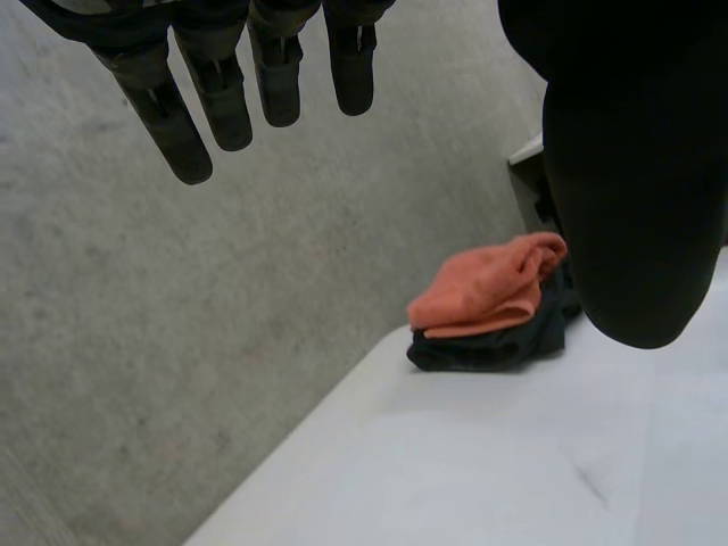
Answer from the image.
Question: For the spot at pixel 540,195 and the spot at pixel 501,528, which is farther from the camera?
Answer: The spot at pixel 540,195

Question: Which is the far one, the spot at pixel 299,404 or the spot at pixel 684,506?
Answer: The spot at pixel 299,404

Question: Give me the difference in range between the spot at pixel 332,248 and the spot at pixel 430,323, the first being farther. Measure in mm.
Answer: ~294 millimetres

